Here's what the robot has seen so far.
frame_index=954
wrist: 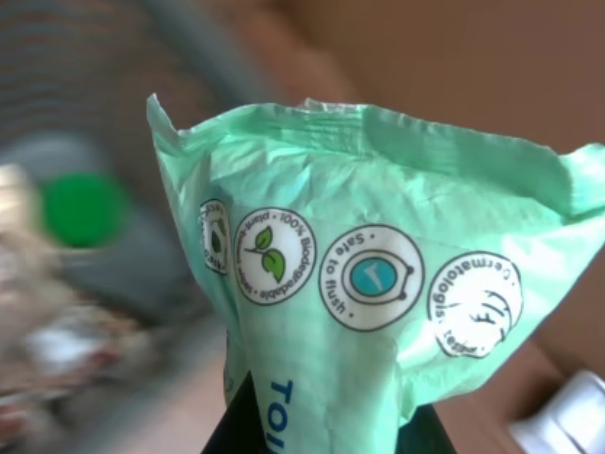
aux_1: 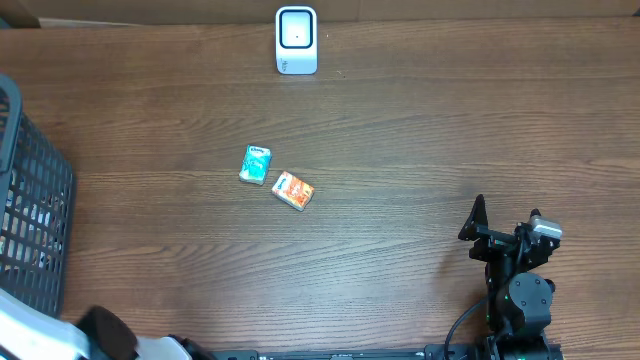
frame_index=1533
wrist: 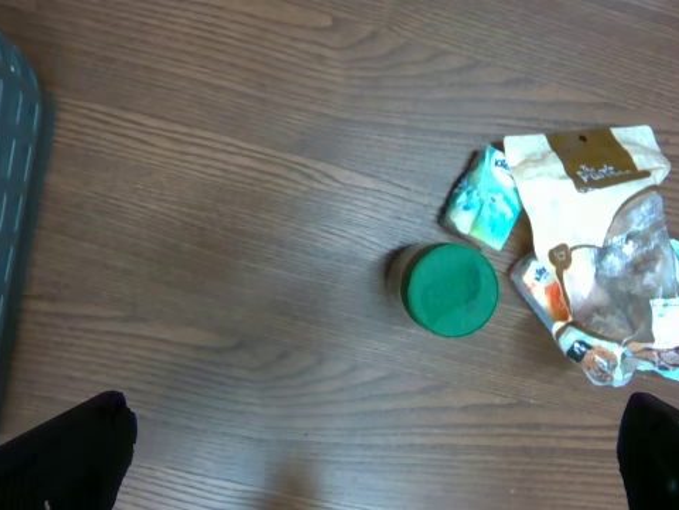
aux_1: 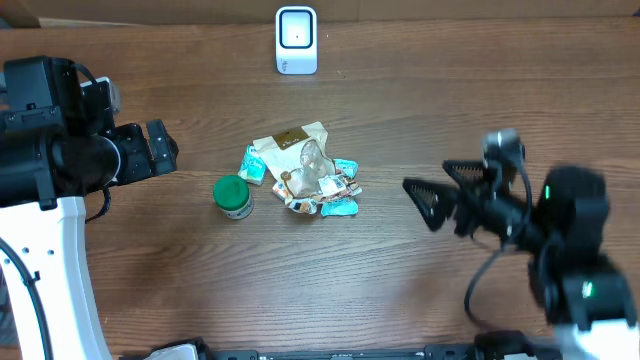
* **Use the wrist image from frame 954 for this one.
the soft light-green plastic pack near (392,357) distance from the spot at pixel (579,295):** 0.670 m
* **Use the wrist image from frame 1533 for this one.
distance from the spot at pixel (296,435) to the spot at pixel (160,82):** 0.314 m
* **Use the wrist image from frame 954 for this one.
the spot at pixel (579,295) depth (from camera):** 0.627 m
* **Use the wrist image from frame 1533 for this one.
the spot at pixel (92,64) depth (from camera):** 0.376 m
